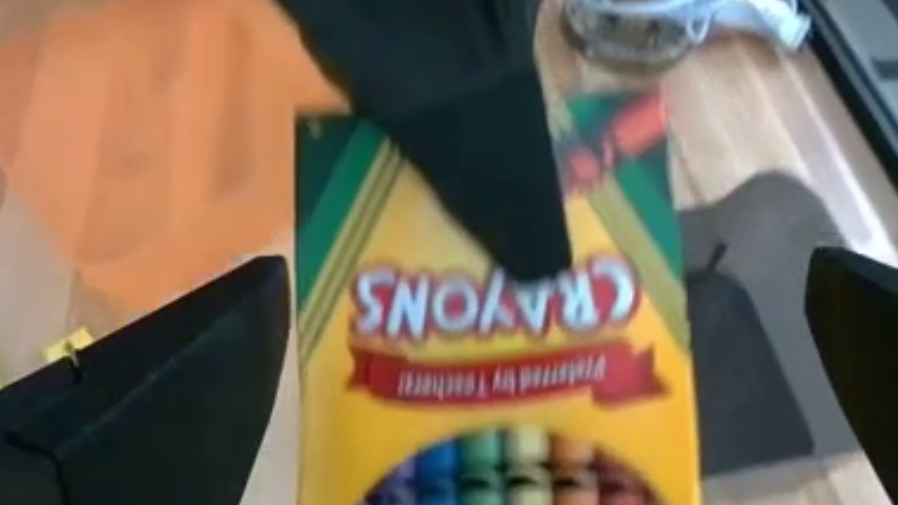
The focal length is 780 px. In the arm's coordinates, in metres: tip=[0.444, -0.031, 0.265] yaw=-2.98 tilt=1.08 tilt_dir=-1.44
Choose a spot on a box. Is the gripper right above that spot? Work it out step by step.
Box: at (498, 382)
Going straight down, the gripper lands at: (541, 394)
Offset right in the image: about -0.007 m
Offset up in the image: about 0.002 m
Image right, in the arm's axes = (cos(yaw), sin(yaw)) = (cos(-2.98), sin(-2.98)) = (-0.987, -0.161)
Image up, in the arm's axes = (-sin(yaw), cos(yaw)) = (0.161, -0.987)
Move = offset right * image right + offset up * image up = -0.007 * (-0.987, -0.161) + 0.002 * (0.161, -0.987) = (0.007, -0.001) m
Target = tip + move = (0.444, -0.031) + (0.007, -0.001) = (0.451, -0.032) m
Length of the move = sqrt(0.007^2 + (-0.001)^2) = 0.007 m
Lined up (within 0.02 m)? 0.007 < 0.02, so yes
